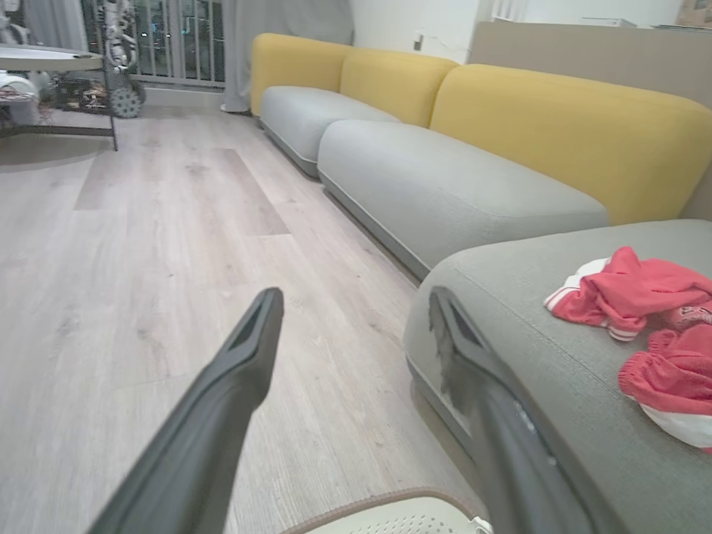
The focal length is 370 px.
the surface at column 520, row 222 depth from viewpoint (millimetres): 916
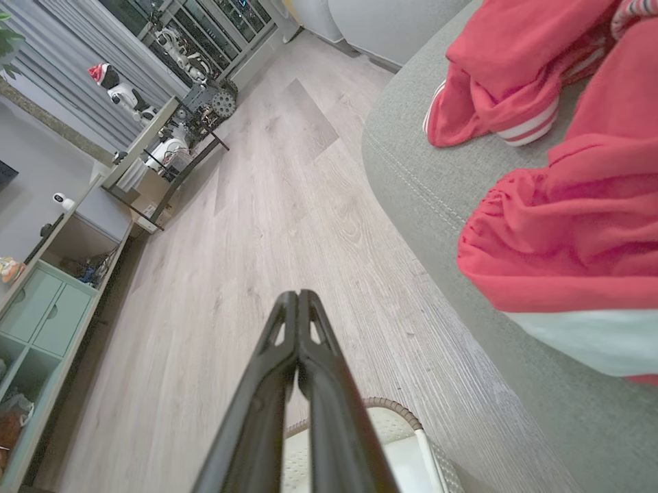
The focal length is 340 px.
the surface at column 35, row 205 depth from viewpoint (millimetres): 2051
